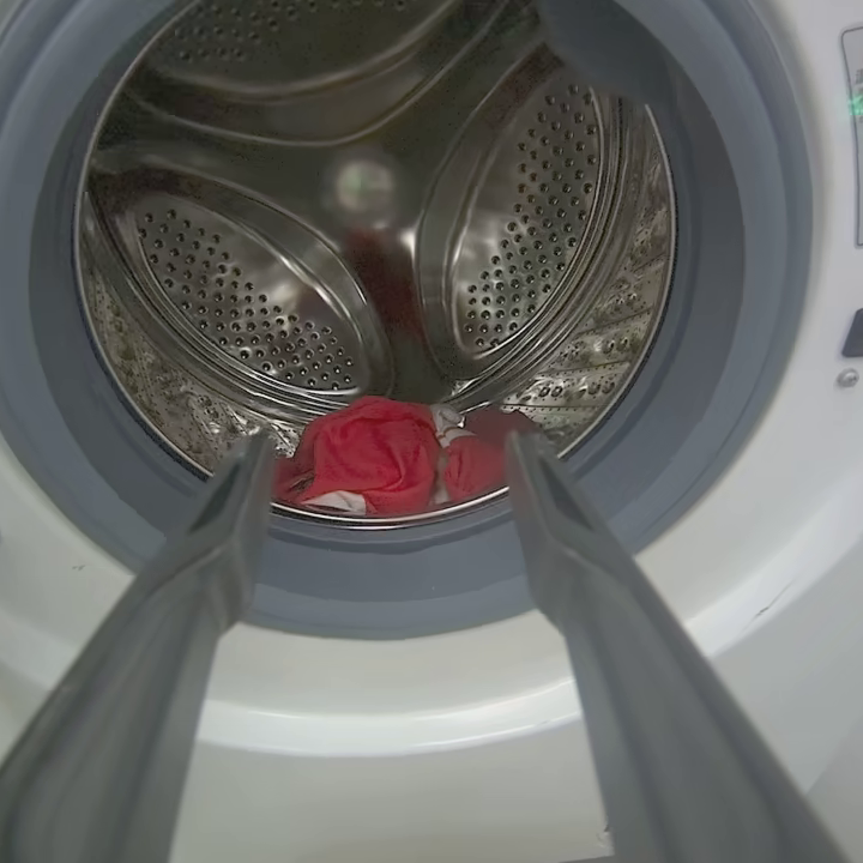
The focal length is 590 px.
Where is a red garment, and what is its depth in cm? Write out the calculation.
Position in the image: (370, 447)
Endpoints: (299, 445), (437, 464)
Size in the image = √((437 − 299)² + (464 − 445)²) = 139 px
Physical size ≈ 10.8 cm
Distance = focal length × physical size / size in the image = 590 × 10.8 / 139 = 45.8 cm
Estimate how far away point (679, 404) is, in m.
0.29
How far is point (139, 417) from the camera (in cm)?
34.1
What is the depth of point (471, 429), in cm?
51.9
